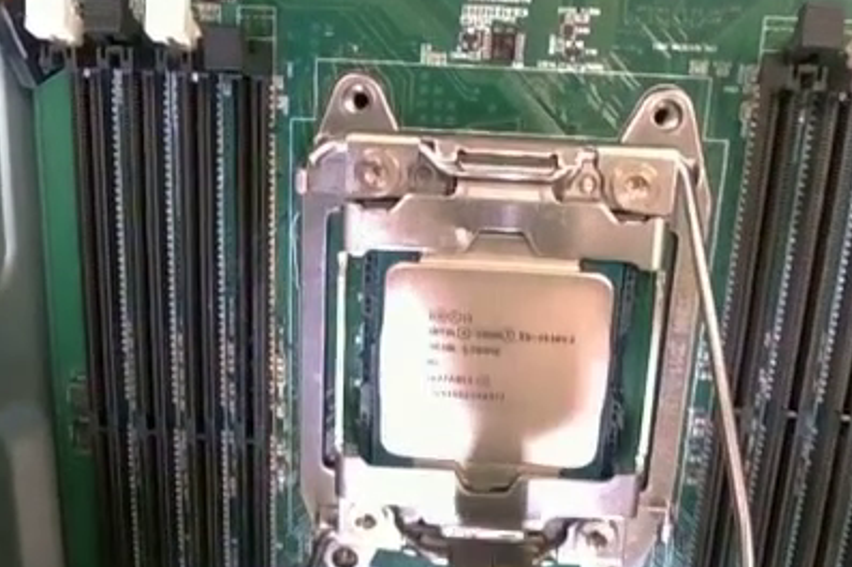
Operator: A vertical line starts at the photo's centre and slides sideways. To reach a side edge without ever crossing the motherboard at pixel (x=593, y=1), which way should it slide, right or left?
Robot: left
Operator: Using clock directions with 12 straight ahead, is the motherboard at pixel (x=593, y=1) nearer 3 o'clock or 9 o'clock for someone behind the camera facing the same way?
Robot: 3 o'clock
